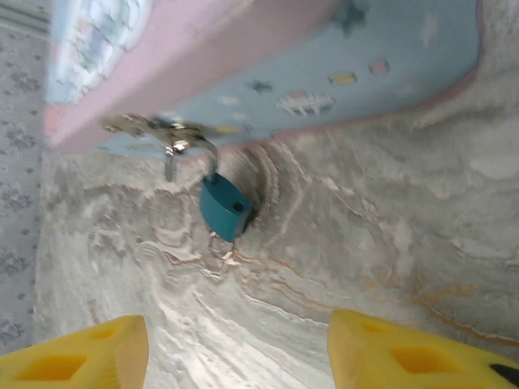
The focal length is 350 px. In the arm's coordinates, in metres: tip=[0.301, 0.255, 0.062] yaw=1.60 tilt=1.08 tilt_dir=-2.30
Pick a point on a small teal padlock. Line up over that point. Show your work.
Small teal padlock: pixel (224, 206)
Where the gripper would land: (341, 315)
Error right in the image ~ -0.041 m
Error up in the image ~ 0.042 m
Image right, in the arm's axes = (cos(yaw), sin(yaw)) = (cos(1.60), sin(1.60)) = (-0.029, 1.000)
Image up, in the arm's axes = (-sin(yaw), cos(yaw)) = (-1.000, -0.029)
Move = error right * image right + error up * image up = -0.041 * (-0.029, 1.000) + 0.042 * (-1.000, -0.029) = (-0.041, -0.042) m
Target = tip + move = (0.301, 0.255) + (-0.041, -0.042) = (0.260, 0.213) m
Distance to move = sqrt((-0.041)**2 + (-0.042)**2) = 0.059 m
Already lined up (within 0.02 m)? 0.059 >= 0.02, so no
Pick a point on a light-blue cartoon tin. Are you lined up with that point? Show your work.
Light-blue cartoon tin: pixel (323, 64)
Where the gripper would land: (341, 315)
Error right in the image ~ 0.036 m, ignoring height (the point only appears left of the landing spot because of the viewpoint)
Error up in the image ~ 0.060 m
Image right, in the arm's axes = (cos(yaw), sin(yaw)) = (cos(1.60), sin(1.60)) = (-0.029, 1.000)
Image up, in the arm's axes = (-sin(yaw), cos(yaw)) = (-1.000, -0.029)
Move = error right * image right + error up * image up = 0.036 * (-0.029, 1.000) + 0.060 * (-1.000, -0.029) = (-0.061, 0.034) m
Target = tip + move = (0.301, 0.255) + (-0.061, 0.034) = (0.240, 0.289) m
Distance to move = sqrt((-0.061)**2 + 0.034**2) = 0.070 m
Lined up (within 0.02 m)? 0.070 >= 0.02, so no
